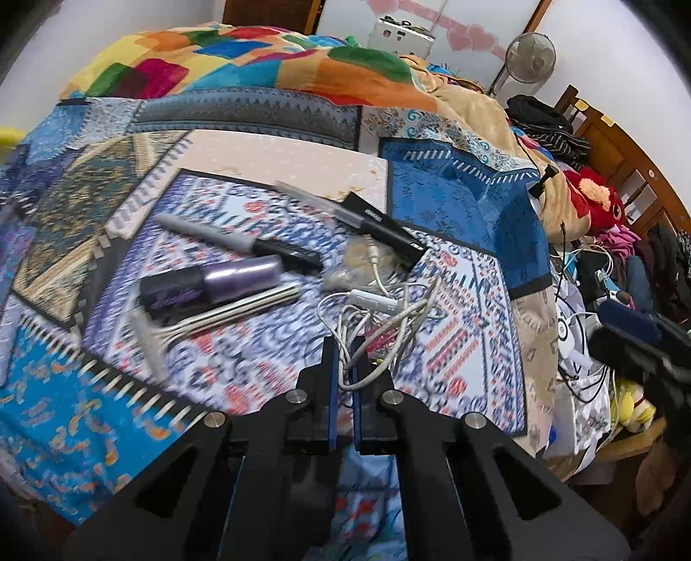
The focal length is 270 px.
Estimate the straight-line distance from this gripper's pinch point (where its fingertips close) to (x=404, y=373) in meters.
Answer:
0.052

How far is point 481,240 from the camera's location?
0.247m

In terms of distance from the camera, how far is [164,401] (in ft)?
0.361

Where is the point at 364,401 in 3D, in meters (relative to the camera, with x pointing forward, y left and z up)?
(0.078, -0.006, -0.039)

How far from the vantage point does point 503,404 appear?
161 millimetres

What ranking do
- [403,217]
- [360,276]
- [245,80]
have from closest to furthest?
[360,276]
[403,217]
[245,80]

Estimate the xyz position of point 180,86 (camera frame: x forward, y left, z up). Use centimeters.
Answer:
(30.0, 28.6, 33.2)

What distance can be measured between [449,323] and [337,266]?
92 millimetres

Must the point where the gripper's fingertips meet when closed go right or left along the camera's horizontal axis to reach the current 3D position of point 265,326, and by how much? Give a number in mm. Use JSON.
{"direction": "left", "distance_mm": 47}

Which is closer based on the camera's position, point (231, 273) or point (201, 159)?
point (231, 273)

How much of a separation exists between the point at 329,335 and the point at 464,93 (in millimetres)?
647

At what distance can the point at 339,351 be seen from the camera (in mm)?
108

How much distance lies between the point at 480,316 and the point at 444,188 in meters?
0.156

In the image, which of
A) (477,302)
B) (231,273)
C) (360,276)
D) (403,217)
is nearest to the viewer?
(231,273)

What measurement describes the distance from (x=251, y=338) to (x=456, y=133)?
37.6 cm

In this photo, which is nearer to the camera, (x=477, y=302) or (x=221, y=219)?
(x=221, y=219)

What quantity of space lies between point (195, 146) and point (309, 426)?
0.875 ft

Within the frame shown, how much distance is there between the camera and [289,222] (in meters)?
0.193

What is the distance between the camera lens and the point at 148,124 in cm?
29.2

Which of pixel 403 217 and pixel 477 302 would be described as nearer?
pixel 477 302

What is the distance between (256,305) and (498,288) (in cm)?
20.7

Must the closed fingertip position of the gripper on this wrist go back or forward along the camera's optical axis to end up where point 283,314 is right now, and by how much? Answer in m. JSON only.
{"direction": "forward", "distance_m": 0.027}

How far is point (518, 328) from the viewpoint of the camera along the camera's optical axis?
0.226m

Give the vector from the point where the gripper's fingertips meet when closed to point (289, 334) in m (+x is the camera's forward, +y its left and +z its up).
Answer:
(0.021, 0.033, 0.002)

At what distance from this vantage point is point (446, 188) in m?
0.277

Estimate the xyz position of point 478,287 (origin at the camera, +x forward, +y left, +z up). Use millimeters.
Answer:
(212, -116, -8)

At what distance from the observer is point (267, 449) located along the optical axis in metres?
0.056
